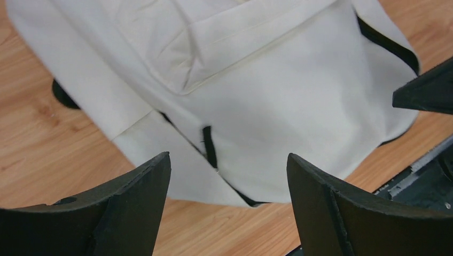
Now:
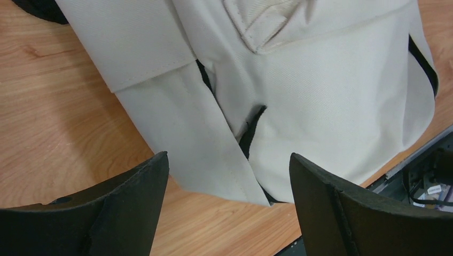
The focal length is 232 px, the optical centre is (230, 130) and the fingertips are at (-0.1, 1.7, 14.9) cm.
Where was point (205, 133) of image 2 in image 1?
[176, 155]
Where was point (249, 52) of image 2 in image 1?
[175, 95]
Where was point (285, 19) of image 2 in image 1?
[190, 68]
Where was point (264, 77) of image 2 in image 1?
[198, 108]
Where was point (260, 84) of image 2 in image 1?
[197, 113]
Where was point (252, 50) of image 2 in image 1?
[176, 94]
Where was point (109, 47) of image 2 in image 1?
[103, 116]
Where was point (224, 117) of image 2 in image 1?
[187, 141]
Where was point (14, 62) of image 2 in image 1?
[67, 136]
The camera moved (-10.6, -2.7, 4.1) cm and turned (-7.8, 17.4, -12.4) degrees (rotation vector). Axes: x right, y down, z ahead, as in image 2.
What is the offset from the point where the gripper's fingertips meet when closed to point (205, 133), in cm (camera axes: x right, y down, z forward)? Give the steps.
Match in image 1: (176, 155)
Lens distortion: small
Without the rotation = (176, 155) rotated by (7.8, -17.4, 12.4) degrees = (93, 102)
Shift in x = 93 - 205 = -112 px
Pixels from centre = 93 - 230 = -137 px
Depth = (focal length × move right - pixels from centre × move ahead) / shift = (232 × (-10.6) - (-137) × 4.1) / (-112) = (-2459.2 - (-561.7)) / (-112) = -1897.5 / (-112) = 16.9 cm
Right of the camera = (x - centre x) × depth / focal length = (205 - 230) × 16.9 / 232 = -1.8 cm
Down from the camera = (y - centre y) × depth / focal length = (133 - 130) × 16.9 / 232 = 0.2 cm
Offset = (right, down, depth) - fingertips = (-1.8, 0.2, 16.9) - (-0.1, 1.7, 14.9) = (-1.7, -1.5, 2.0) cm
If I closed now, would that point be between the fingertips? no
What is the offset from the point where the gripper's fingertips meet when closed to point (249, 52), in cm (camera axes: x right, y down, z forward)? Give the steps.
Match in image 1: (175, 95)
Lens distortion: small
Without the rotation = (175, 95) rotated by (7.8, -17.4, 12.4) degrees = (103, 34)
Shift in x = 103 - 249 = -146 px
Pixels from centre = 103 - 230 = -127 px
Depth = (focal length × move right - pixels from centre × move ahead) / shift = (232 × (-10.6) - (-127) × 4.1) / (-146) = (-2459.2 - (-520.7)) / (-146) = -1938.5 / (-146) = 13.3 cm
Right of the camera = (x - centre x) × depth / focal length = (249 - 230) × 13.3 / 232 = 1.1 cm
Down from the camera = (y - centre y) × depth / focal length = (52 - 130) × 13.3 / 232 = -4.5 cm
Offset = (right, down, depth) - fingertips = (1.1, -4.5, 13.3) - (-0.1, 1.7, 14.9) = (1.2, -6.2, -1.6) cm
If I closed now, would that point be between the fingertips? no
